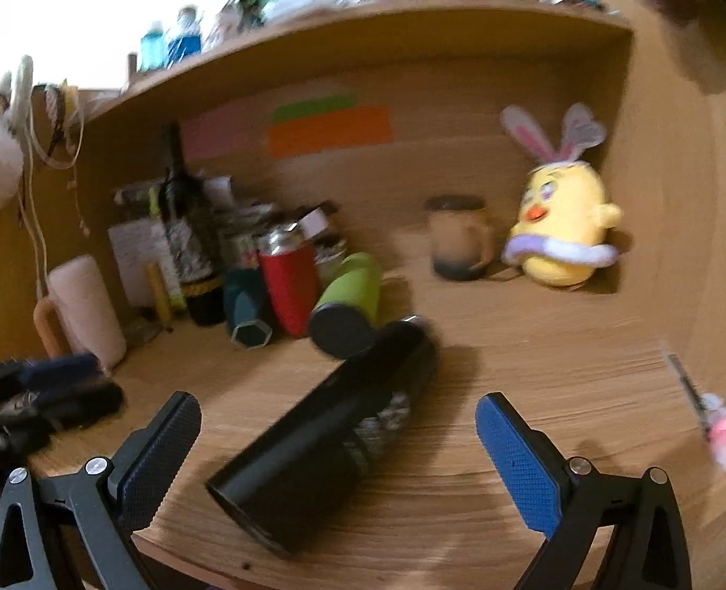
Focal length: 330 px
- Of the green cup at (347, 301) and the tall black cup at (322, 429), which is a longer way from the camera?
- The green cup
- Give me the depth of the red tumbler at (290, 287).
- Approximately 34.3cm
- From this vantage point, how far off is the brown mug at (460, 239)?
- Approximately 42.6cm
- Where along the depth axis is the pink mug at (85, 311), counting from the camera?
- Approximately 29.4cm
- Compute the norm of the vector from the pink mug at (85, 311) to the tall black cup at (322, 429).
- Approximately 35.3cm
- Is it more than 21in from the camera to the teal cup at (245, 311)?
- No
